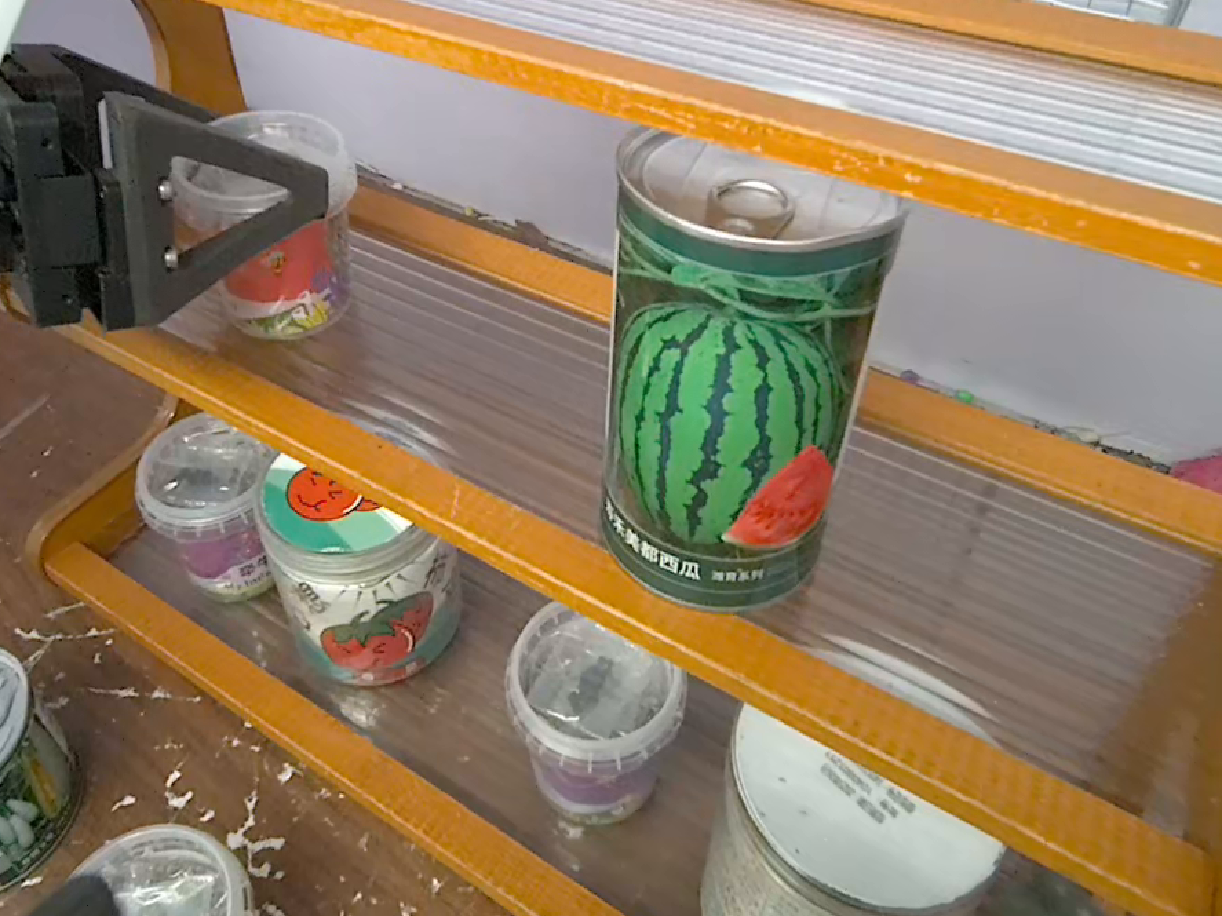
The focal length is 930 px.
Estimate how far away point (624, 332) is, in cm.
24.8
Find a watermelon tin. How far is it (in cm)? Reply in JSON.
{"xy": [754, 245], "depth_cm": 21.0}
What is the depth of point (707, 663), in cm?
27.1
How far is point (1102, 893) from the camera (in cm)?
23.0
